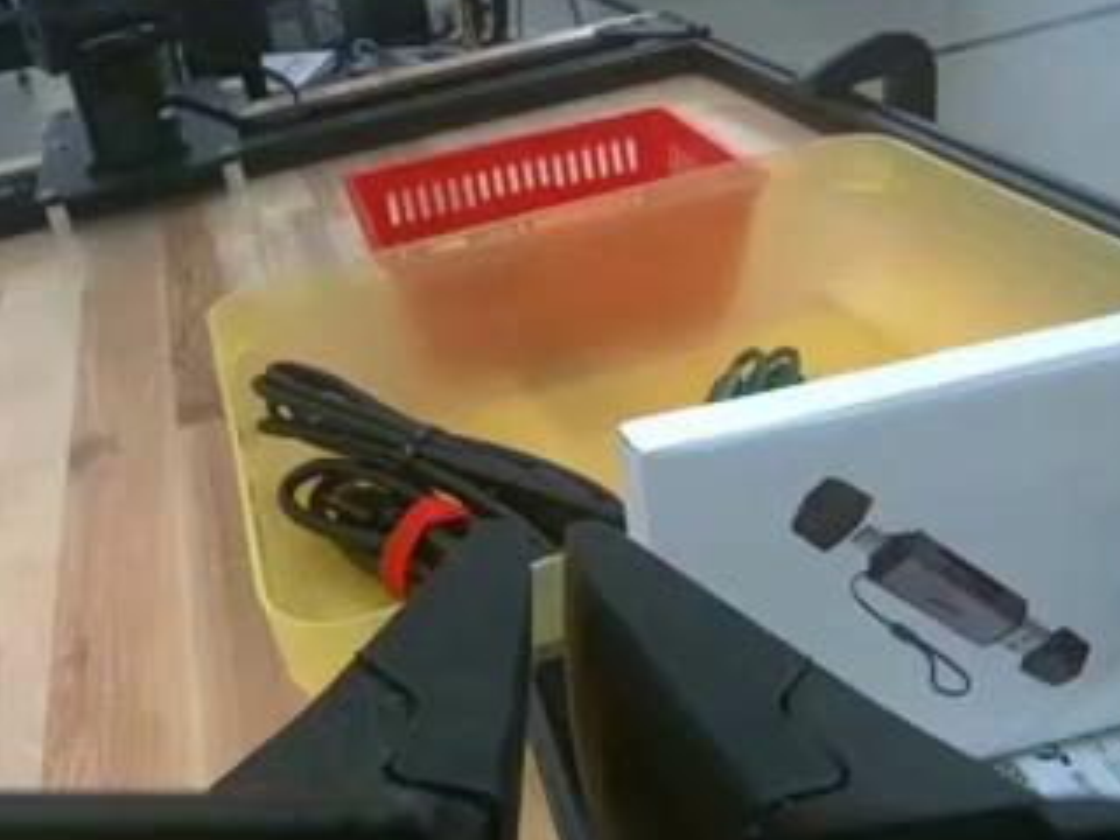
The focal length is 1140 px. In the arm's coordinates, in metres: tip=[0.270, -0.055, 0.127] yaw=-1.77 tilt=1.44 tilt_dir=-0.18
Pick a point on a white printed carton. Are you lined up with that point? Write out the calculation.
White printed carton: at (943, 554)
Going straight down, the gripper lands: below the picture
Gap right in the picture ≈ 0.076 m
Gap up in the picture ≈ 0.086 m
Picture right, in the arm's axes = (cos(yaw), sin(yaw)) = (cos(-1.77), sin(-1.77)) = (-0.198, -0.980)
Picture up, in the arm's axes = (-sin(yaw), cos(yaw)) = (0.980, -0.198)
Move = gap right × picture right + gap up × picture up = 0.076 × (-0.198, -0.980) + 0.086 × (0.980, -0.198) = (0.069, -0.092) m
Target = tip + move = (0.270, -0.055) + (0.069, -0.092) = (0.339, -0.147) m
Length of the move = √(0.069² + (-0.092)²) = 0.115 m
Lined up (within 0.02 m)? 0.115 ≥ 0.02, so no
